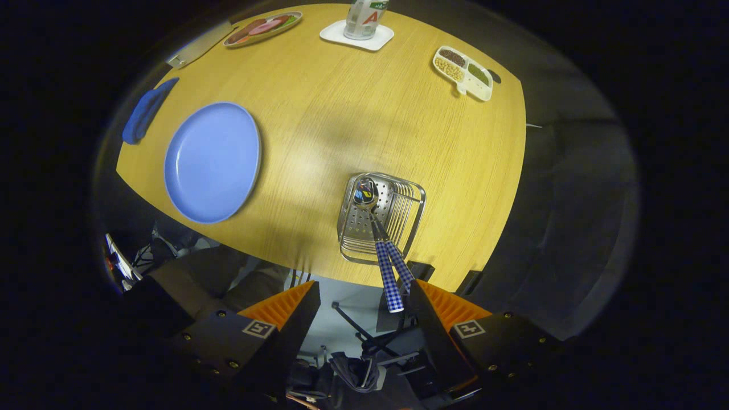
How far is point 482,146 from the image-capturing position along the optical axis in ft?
0.96

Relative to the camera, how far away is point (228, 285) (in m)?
0.39

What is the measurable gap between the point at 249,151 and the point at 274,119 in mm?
65

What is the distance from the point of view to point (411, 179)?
0.28 meters

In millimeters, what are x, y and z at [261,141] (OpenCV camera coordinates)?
(-154, -117, 218)

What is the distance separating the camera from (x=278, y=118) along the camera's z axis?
0.21 m

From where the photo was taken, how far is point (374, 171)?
26.5 cm

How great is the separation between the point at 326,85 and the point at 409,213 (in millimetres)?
270

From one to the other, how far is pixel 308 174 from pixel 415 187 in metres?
0.16

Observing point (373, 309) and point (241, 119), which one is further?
point (373, 309)

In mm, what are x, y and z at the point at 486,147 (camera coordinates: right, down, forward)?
(232, -147, 296)

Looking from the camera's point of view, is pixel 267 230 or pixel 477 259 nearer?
pixel 267 230

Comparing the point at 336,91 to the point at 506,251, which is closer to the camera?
the point at 336,91

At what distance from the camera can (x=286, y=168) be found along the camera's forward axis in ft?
0.78

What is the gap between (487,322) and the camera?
0.212 ft

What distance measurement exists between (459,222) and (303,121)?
331mm

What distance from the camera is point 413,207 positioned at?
29.6 cm

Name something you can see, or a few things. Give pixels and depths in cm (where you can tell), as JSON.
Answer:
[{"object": "blue cloth", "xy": [146, 110]}, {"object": "white divided tray", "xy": [463, 72]}, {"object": "spoon", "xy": [366, 191], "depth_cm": 26.3}, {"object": "white square coaster", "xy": [371, 44]}, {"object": "wire cutlery holder", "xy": [380, 217]}, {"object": "round wooden counter", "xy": [365, 113], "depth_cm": 24.0}]
